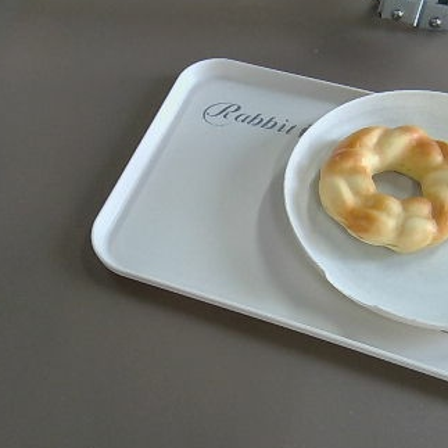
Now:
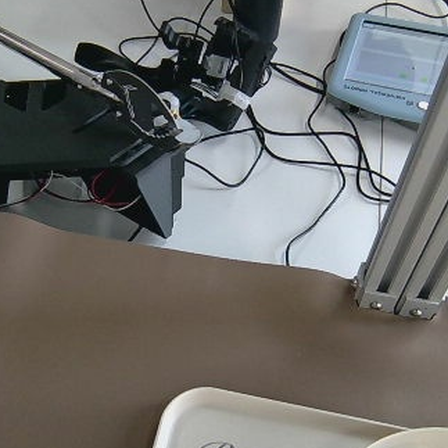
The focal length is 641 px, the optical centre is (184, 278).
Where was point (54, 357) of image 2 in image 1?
[94, 36]
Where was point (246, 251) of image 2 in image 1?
hidden
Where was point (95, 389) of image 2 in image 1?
[125, 60]
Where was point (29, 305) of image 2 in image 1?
[78, 0]
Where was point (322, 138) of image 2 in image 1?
out of view
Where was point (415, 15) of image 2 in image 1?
out of view
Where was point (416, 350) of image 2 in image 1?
[429, 54]
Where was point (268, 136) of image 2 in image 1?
out of view
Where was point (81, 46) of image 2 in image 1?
out of view
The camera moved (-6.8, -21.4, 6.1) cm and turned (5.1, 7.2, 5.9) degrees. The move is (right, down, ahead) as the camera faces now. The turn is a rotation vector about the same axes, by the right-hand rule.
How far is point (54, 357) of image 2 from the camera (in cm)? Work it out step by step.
Same point in image 1: (94, 36)
Lens distortion: small
Corrected for the turn = (94, 36) rotated by (-5.1, -7.2, -5.9) degrees = (-8, 108)
Shift in y = 108 - 357 = -249 px
Pixels from centre = 108 - 278 = -170 px
Depth = (focal length * move down - pixels from centre * move ahead) / shift = (641 * (-21.4) - (-170) * 6.1) / (-249) = (-13717.4 - (-1037)) / (-249) = -12680.4 / (-249) = 50.9 cm
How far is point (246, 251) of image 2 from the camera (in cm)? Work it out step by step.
Same point in image 1: hidden, so can't triangulate
Estimated depth ~ 71.5 cm
